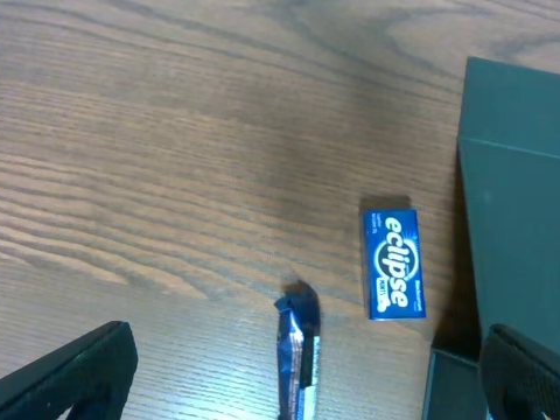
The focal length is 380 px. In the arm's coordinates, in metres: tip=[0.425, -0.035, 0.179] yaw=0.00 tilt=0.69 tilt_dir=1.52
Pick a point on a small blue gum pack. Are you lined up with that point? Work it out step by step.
Small blue gum pack: at (393, 285)
Spot straight below the gripper: (293, 317)
Gap right in the image: about 0.069 m
Gap up in the image: about 0.022 m
Image right, in the arm's axes = (cos(yaw), sin(yaw)) = (cos(0.00), sin(0.00)) = (1.000, 0.000)
Image up, in the arm's axes = (-sin(yaw), cos(yaw)) = (0.000, 1.000)
Move = gap right * image right + gap up * image up = 0.069 * (1.000, 0.000) + 0.022 * (0.000, 1.000) = (0.069, 0.022) m
New position = tip + move = (0.425, -0.035) + (0.069, 0.022) = (0.494, -0.013) m
Length of the move = sqrt(0.069^2 + 0.022^2) = 0.072 m
Lined up (within 0.02 m)? 0.072 >= 0.02, so no
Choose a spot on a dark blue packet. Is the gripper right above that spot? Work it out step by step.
Dark blue packet: at (298, 338)
Spot straight below the gripper: (293, 317)
Gap right in the image: about 0.003 m
Gap up in the image: about -0.013 m
Image right, in the arm's axes = (cos(yaw), sin(yaw)) = (cos(0.00), sin(0.00)) = (1.000, 0.000)
Image up, in the arm's axes = (-sin(yaw), cos(yaw)) = (0.000, 1.000)
Move = gap right * image right + gap up * image up = 0.003 * (1.000, 0.000) + (-0.013) * (0.000, 1.000) = (0.003, -0.013) m
New position = tip + move = (0.425, -0.035) + (0.003, -0.013) = (0.428, -0.048) m
Length of the move = sqrt(0.003^2 + (-0.013)^2) = 0.013 m
Lined up (within 0.02 m)? 0.013 < 0.02, so yes
